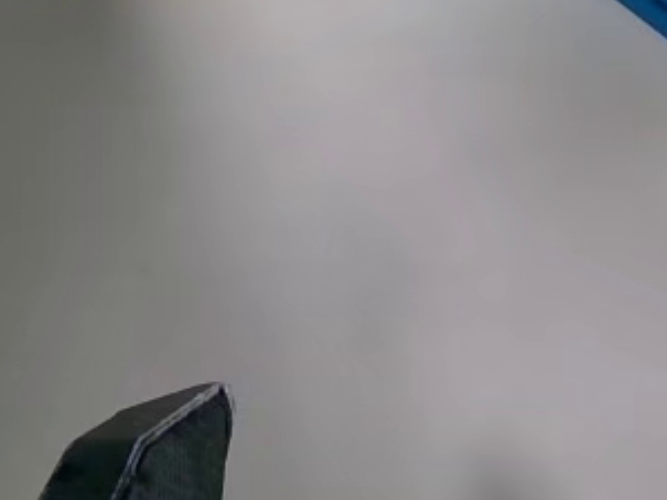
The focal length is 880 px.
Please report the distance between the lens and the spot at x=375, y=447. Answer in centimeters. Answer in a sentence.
The camera sees the spot at x=375, y=447 at a depth of 17.9 cm.
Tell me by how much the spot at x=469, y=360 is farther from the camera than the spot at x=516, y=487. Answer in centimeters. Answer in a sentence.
The extra depth of the spot at x=469, y=360 over the spot at x=516, y=487 is 2.6 cm.
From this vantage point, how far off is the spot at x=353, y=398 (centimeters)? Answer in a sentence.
The image puts the spot at x=353, y=398 at a depth of 18.9 cm.
